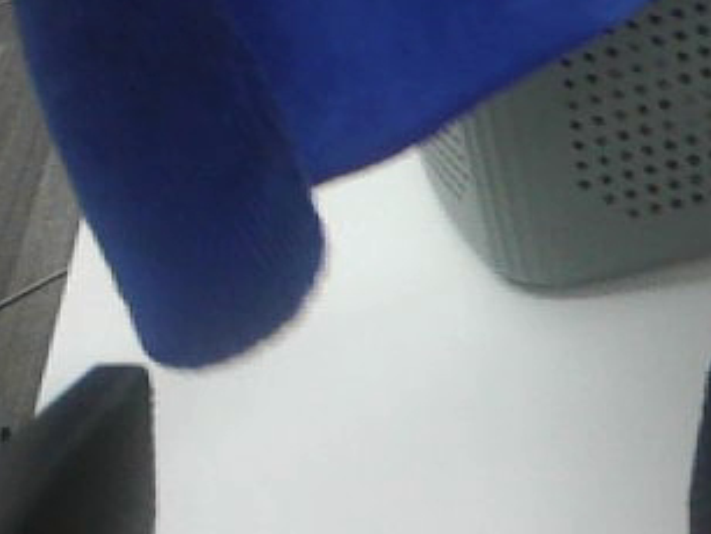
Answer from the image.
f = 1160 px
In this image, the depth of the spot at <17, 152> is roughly 281.6 centimetres.
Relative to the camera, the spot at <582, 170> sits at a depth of 51.4 centimetres.
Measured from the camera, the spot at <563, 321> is 54.3 centimetres away.
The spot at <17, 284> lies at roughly 225.2 centimetres from the camera.
